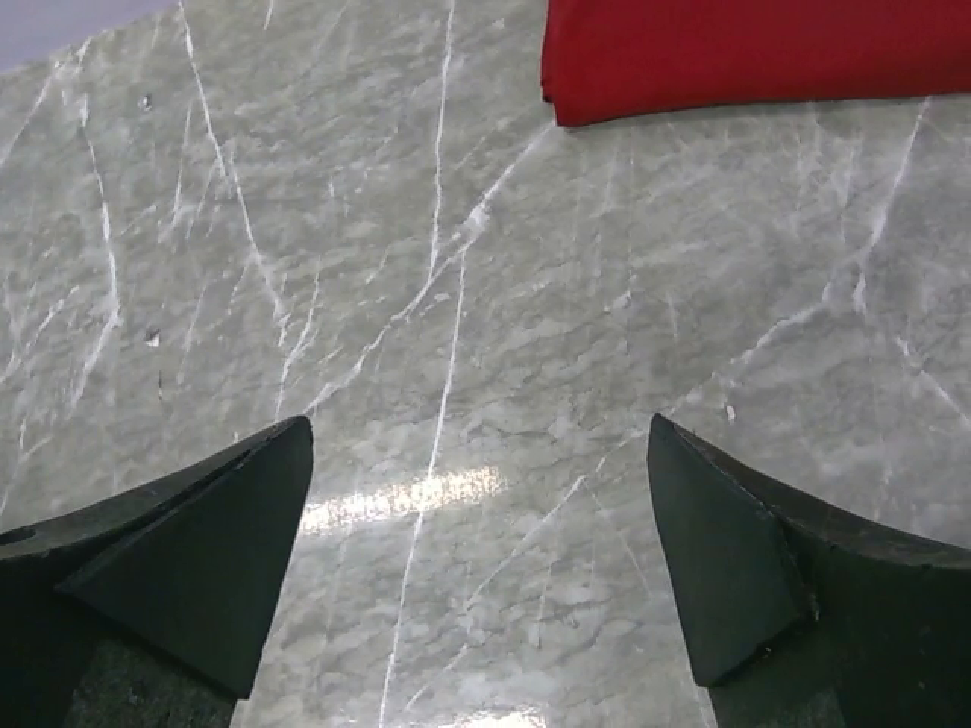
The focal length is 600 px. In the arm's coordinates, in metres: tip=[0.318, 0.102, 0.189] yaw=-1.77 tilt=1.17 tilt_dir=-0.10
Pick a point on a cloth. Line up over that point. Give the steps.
Cloth: at (618, 56)
Spot straight below the gripper: (572, 485)
Error right in the picture ~ 0.039 m
Error up in the picture ~ 0.241 m
Picture right, in the arm's axes = (cos(yaw), sin(yaw)) = (cos(-1.77), sin(-1.77)) = (-0.198, -0.980)
Picture up, in the arm's axes = (-sin(yaw), cos(yaw)) = (0.980, -0.198)
Move = error right * picture right + error up * picture up = 0.039 * (-0.198, -0.980) + 0.241 * (0.980, -0.198) = (0.228, -0.086) m
Goal = tip + move = (0.318, 0.102) + (0.228, -0.086) = (0.546, 0.016) m
Length of the move = sqrt(0.228**2 + (-0.086)**2) = 0.244 m
Already lined up (within 0.02 m)? 0.244 >= 0.02, so no
